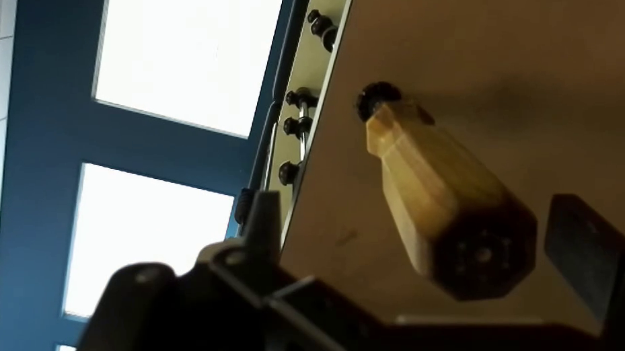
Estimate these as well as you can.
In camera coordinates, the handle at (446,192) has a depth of 13 cm.
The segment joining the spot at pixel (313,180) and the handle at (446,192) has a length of 19 cm.
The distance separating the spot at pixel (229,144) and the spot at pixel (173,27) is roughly 100 cm.
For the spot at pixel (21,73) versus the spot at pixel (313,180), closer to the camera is the spot at pixel (313,180).
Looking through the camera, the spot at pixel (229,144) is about 406 cm away.
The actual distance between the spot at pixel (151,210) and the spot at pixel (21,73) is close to 143 cm.
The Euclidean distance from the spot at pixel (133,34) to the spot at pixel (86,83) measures 53 cm.
